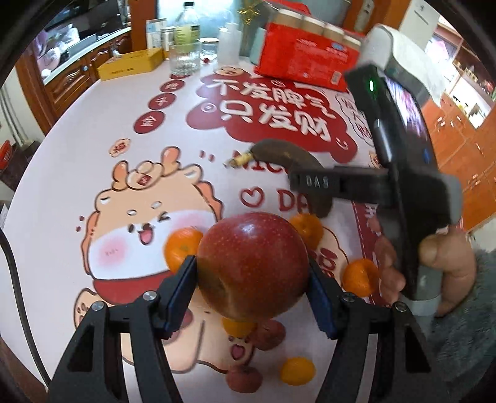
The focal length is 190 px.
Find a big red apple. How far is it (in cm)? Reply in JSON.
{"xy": [253, 263], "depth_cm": 8.7}
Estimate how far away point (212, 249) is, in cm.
9.6
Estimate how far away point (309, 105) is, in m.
0.358
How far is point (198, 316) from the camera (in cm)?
15.8
